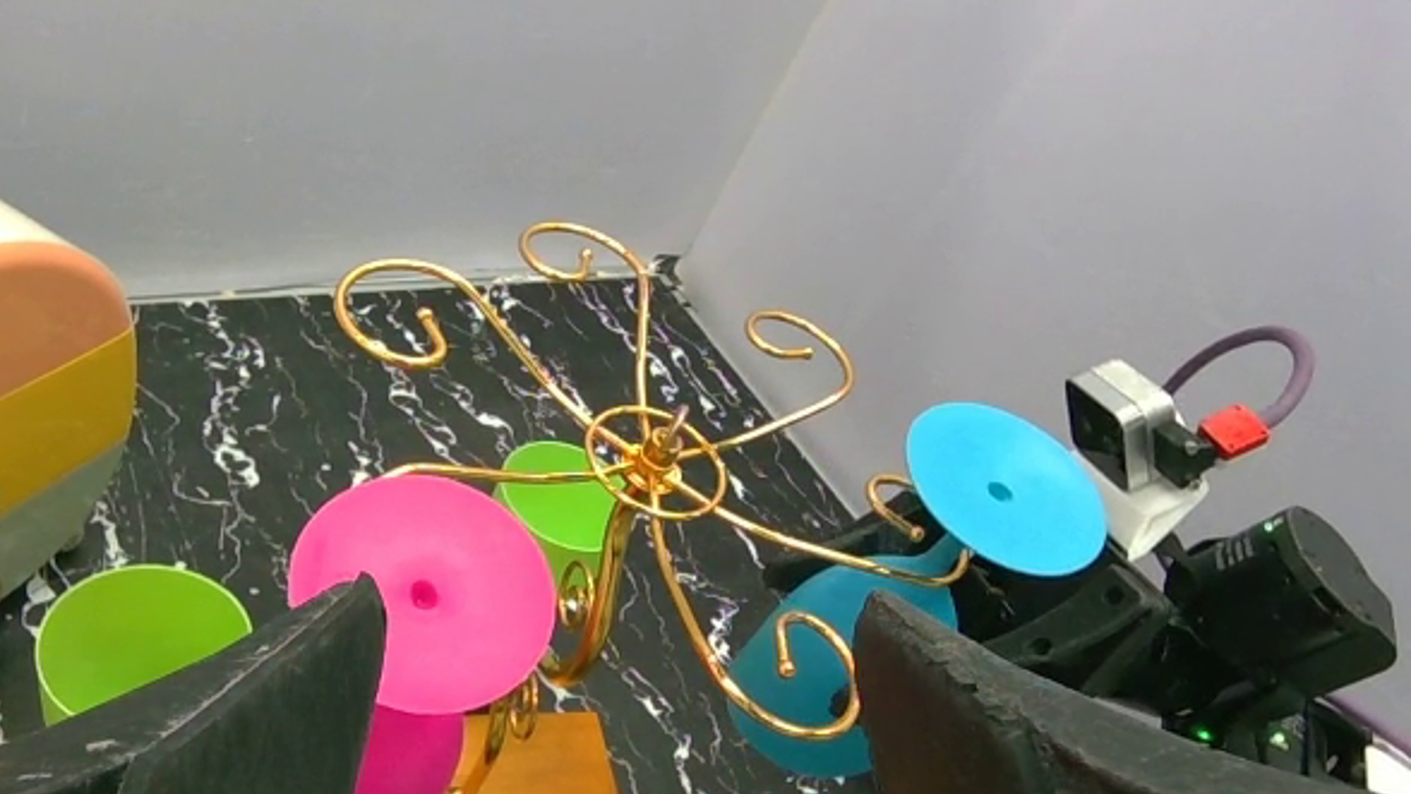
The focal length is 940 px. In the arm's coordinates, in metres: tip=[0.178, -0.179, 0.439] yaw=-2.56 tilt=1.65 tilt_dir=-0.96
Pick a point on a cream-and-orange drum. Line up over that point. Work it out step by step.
Cream-and-orange drum: pixel (5, 344)
Going straight down, the gripper lands: below the picture
Offset right in the picture ≈ -0.201 m
Offset up in the picture ≈ 0.244 m
Picture right, in the arm's axes = (cos(yaw), sin(yaw)) = (cos(-2.56), sin(-2.56)) = (-0.836, -0.549)
Picture up, in the arm's axes = (-sin(yaw), cos(yaw)) = (0.549, -0.836)
Move = offset right × picture right + offset up × picture up = -0.201 × (-0.836, -0.549) + 0.244 × (0.549, -0.836) = (0.302, -0.094) m
Goal = tip + move = (0.178, -0.179) + (0.302, -0.094) = (0.480, -0.273) m
Length of the move = √(0.302² + (-0.094)²) = 0.316 m
Already lined up (within 0.02 m)? 0.316 ≥ 0.02, so no
